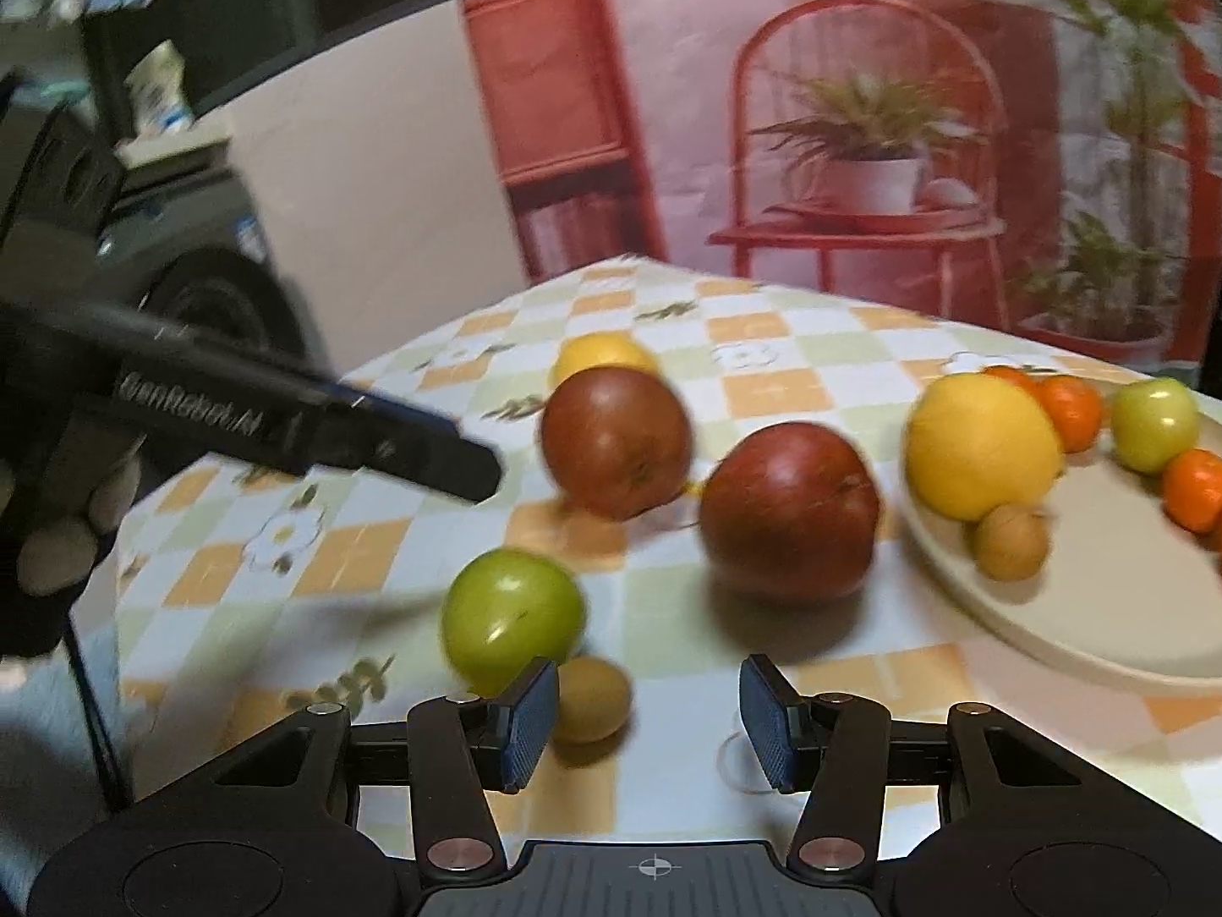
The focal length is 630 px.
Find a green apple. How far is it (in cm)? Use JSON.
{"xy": [514, 607], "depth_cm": 18.7}
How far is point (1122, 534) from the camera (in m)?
0.202
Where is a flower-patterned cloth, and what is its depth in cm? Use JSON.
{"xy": [270, 592], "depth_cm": 27.9}
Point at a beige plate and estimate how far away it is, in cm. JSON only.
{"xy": [1130, 603], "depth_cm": 17.6}
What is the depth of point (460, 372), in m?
0.461
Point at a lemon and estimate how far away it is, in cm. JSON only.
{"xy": [983, 447], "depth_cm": 19.7}
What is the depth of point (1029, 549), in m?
0.183
